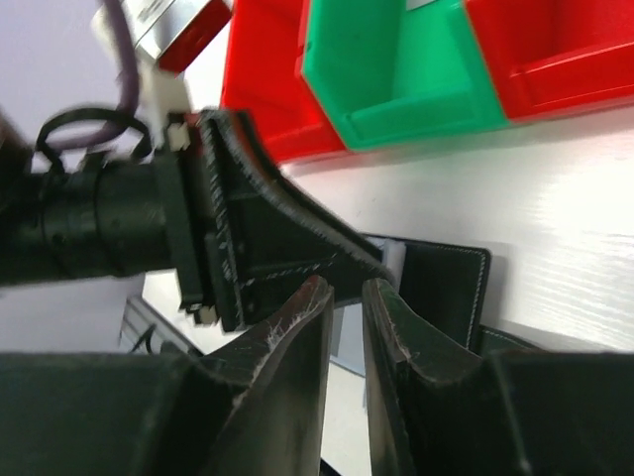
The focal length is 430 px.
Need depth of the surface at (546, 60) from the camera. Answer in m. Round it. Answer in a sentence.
The z-distance from the camera to the surface at (546, 60) is 0.19 metres.
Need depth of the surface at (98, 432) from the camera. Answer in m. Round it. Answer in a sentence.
The z-distance from the camera to the surface at (98, 432) is 0.03 metres.
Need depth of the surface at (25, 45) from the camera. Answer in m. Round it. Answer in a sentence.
The z-distance from the camera to the surface at (25, 45) is 0.60 metres.
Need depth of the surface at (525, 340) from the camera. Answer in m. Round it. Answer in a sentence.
The z-distance from the camera to the surface at (525, 340) is 0.22 metres.
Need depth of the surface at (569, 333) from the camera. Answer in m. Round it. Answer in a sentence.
The z-distance from the camera to the surface at (569, 333) is 0.21 metres.
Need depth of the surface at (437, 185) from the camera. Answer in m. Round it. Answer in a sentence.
The z-distance from the camera to the surface at (437, 185) is 0.28 metres.
